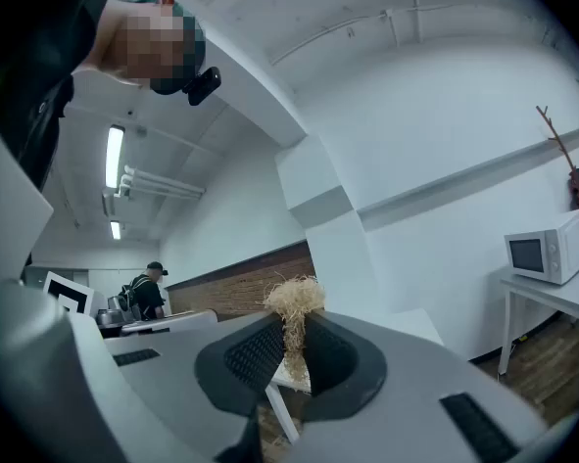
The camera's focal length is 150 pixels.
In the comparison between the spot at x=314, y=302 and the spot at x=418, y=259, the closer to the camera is the spot at x=314, y=302.
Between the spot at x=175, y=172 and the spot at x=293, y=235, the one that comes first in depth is the spot at x=293, y=235.
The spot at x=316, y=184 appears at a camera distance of 35.2 in.
